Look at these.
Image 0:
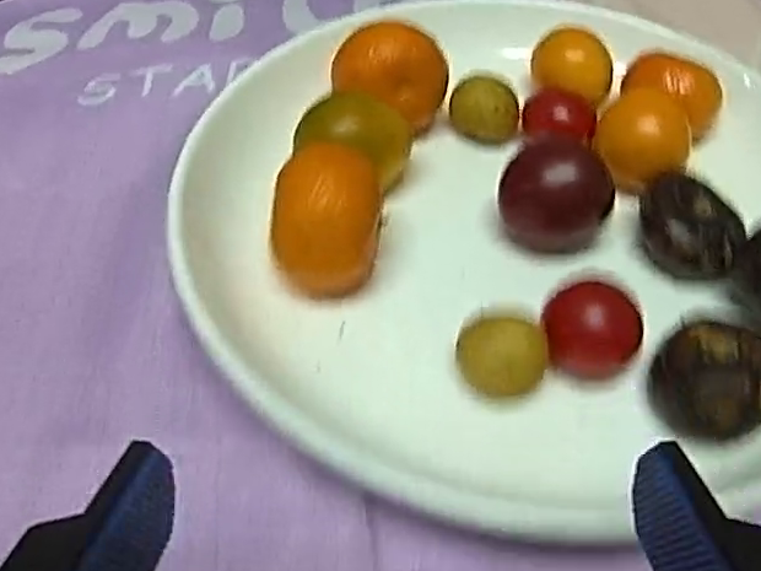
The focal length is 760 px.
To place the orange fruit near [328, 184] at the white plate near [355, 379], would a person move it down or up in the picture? down
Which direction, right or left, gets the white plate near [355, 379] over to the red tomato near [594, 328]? right
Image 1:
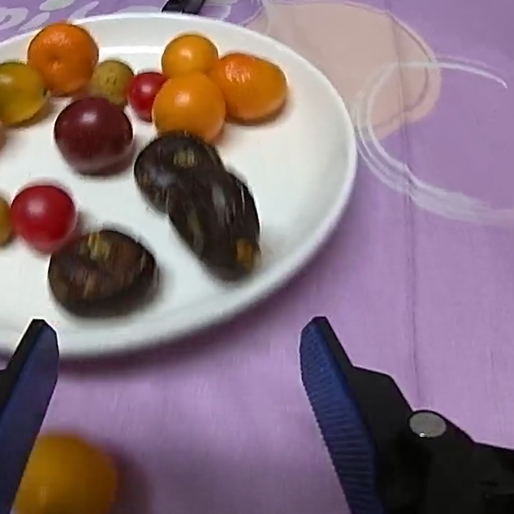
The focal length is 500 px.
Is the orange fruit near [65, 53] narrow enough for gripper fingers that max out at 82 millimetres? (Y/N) Y
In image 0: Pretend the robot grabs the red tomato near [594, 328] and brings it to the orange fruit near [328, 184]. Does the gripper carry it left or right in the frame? left
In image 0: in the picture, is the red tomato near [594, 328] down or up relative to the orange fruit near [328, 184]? down
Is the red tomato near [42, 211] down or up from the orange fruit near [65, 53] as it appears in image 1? down
